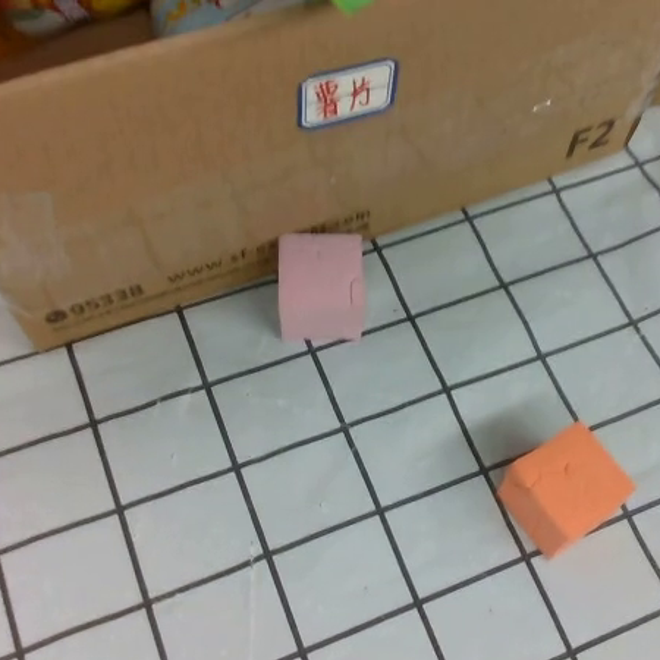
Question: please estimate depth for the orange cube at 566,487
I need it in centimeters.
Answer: 33.4 centimeters

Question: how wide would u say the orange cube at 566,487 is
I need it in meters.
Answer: 0.046 meters

